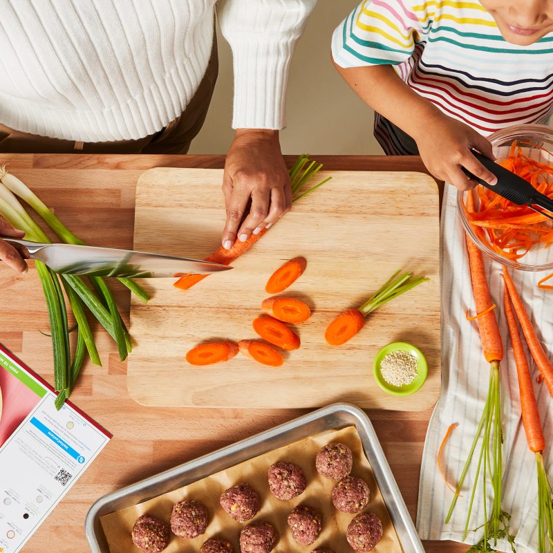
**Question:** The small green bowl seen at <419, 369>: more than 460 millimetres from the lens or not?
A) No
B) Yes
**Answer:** B

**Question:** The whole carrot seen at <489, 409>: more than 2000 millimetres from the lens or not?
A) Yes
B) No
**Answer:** B

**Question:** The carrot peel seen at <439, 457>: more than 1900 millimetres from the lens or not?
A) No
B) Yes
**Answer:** A

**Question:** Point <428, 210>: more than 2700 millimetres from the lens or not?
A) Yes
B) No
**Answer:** B

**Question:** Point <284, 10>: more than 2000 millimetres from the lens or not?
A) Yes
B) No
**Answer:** B

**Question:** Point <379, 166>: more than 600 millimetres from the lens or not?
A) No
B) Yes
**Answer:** B

